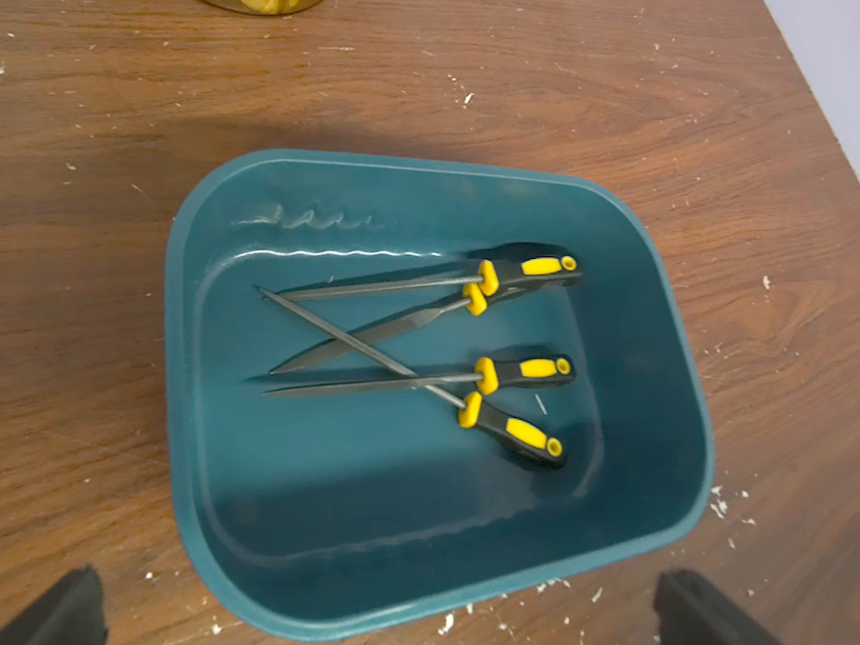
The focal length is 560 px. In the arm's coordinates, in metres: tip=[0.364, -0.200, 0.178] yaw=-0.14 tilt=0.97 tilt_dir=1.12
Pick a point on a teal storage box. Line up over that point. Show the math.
Teal storage box: at (357, 517)
Where the gripper would land: (211, 561)
Gap right in the picture: about 0.062 m
Gap up in the picture: about 0.016 m
Picture right, in the arm's axes = (cos(yaw), sin(yaw)) = (cos(-0.14), sin(-0.14)) = (0.990, -0.140)
Picture up, in the arm's axes = (-sin(yaw), cos(yaw)) = (0.140, 0.990)
Move = gap right * picture right + gap up * picture up = 0.062 * (0.990, -0.140) + 0.016 * (0.140, 0.990) = (0.064, 0.007) m
Target = tip + move = (0.364, -0.200) + (0.064, 0.007) = (0.428, -0.193) m
Distance to move = sqrt(0.064^2 + 0.007^2) = 0.064 m
Lined up to begin with (within 0.02 m)? 0.064 >= 0.02, so no
